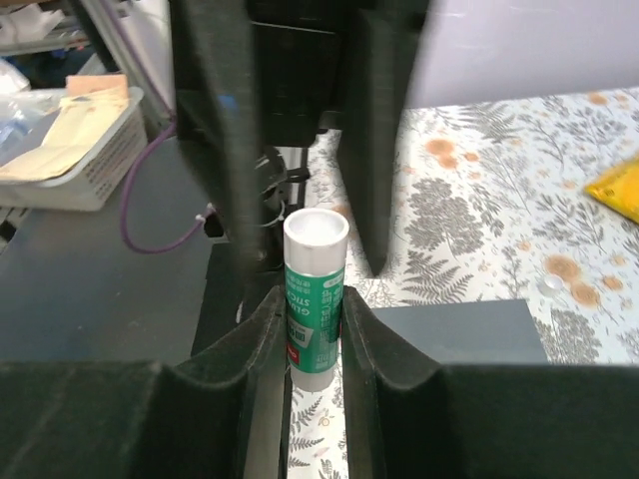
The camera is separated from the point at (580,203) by 548 millimetres.
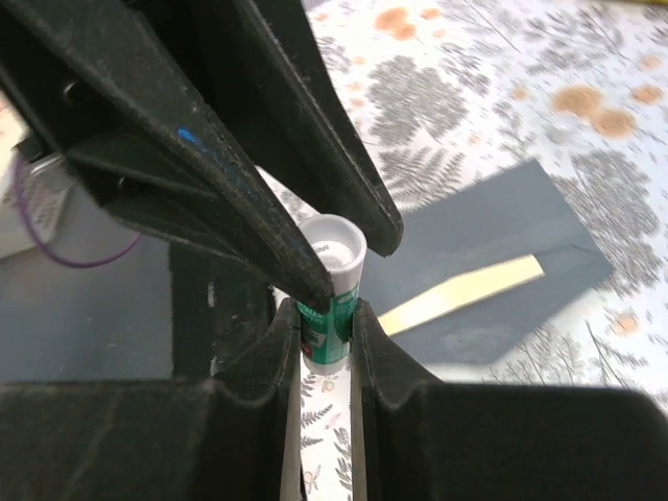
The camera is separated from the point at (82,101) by 105 millimetres.
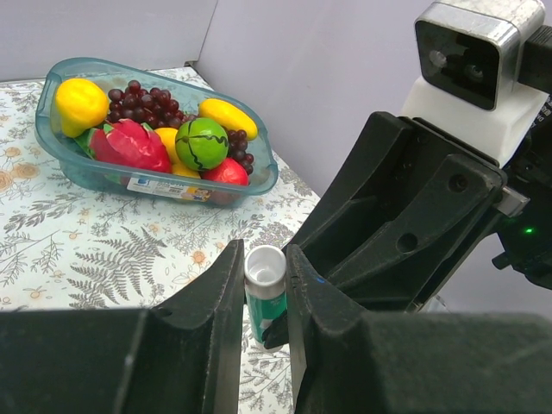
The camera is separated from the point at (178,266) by 494 millimetres.
